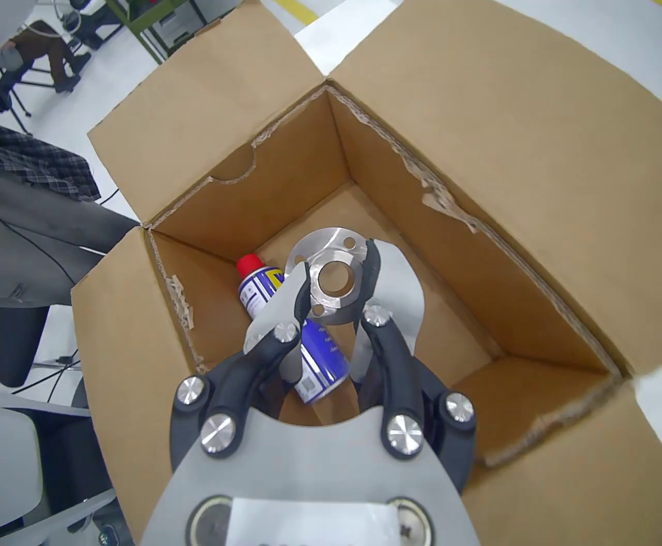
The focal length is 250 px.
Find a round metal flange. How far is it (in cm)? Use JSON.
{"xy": [327, 245], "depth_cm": 12.7}
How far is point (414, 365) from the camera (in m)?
0.074
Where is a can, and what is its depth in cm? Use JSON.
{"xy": [325, 366], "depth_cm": 24.7}
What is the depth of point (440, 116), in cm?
16.6
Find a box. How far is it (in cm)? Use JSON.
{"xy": [469, 137], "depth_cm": 15.6}
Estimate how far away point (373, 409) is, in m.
0.064
